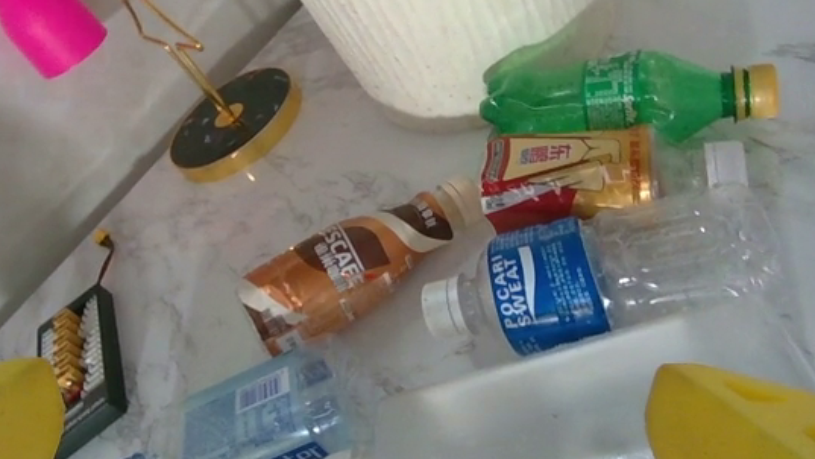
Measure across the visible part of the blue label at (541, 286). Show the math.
Real span: about 4.5 cm
Edges: (495, 301), (591, 272)
Apparent span = sqrt((591 - 495)^2 + (301 - 272)^2) = 100 px
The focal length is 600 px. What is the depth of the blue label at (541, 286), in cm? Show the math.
Depth = focal length * real span / apparent span = 600 * 4.5 / 100 = 27.0 cm
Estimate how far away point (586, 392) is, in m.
0.234
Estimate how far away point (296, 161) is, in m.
0.549
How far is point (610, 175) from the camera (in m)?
0.305
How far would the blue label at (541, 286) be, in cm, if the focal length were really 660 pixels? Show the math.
Depth = focal length * real span / apparent span = 660 * 4.5 / 100 = 29.7 cm
